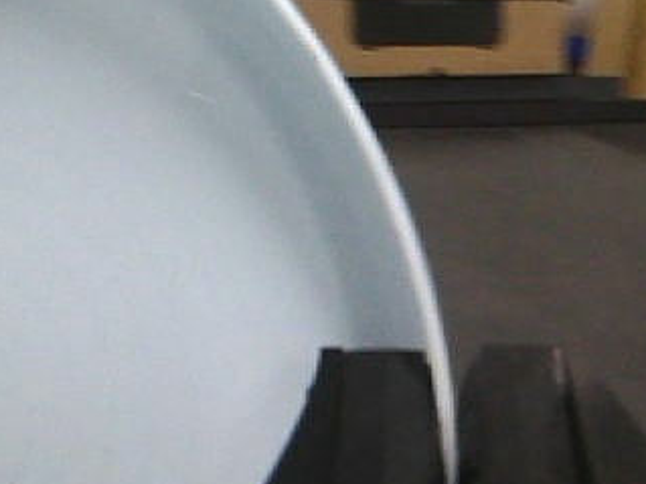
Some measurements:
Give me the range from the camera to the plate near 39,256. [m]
Around 0.173 m
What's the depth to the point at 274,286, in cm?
Around 15.3 cm
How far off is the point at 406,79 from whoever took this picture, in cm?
Around 138.8 cm
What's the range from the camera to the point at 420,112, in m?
Around 1.382 m
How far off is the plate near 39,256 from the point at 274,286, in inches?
Around 1.7 in
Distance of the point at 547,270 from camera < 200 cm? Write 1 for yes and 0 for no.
1
